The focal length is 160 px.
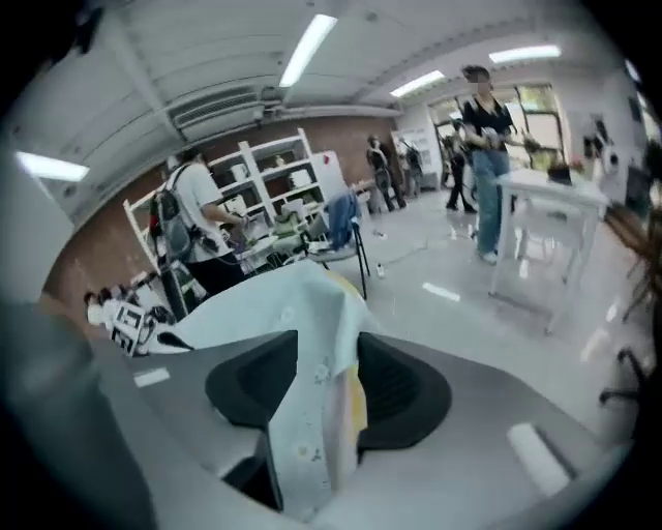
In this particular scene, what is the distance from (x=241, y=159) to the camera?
6.645 feet

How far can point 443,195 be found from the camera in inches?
129.04

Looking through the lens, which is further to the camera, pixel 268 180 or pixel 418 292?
pixel 268 180

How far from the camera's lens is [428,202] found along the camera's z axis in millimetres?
3083

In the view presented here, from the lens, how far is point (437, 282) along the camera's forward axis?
1.158 metres

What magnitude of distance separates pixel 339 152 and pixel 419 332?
3788mm

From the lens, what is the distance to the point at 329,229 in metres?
1.217

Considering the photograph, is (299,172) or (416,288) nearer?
(416,288)

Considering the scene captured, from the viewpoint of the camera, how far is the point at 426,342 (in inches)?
31.38

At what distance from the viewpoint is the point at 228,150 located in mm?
2131

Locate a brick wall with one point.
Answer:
(94,243)

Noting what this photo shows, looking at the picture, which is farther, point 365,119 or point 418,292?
point 365,119

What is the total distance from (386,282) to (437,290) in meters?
0.446

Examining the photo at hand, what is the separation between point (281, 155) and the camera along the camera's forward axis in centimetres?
261.5

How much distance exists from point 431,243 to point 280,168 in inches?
93.76

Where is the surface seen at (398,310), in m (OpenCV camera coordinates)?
(0.508, 0.382, 1.076)

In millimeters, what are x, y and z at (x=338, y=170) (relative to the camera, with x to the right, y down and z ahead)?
(154, -1662, 2697)

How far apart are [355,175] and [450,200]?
2.235 metres
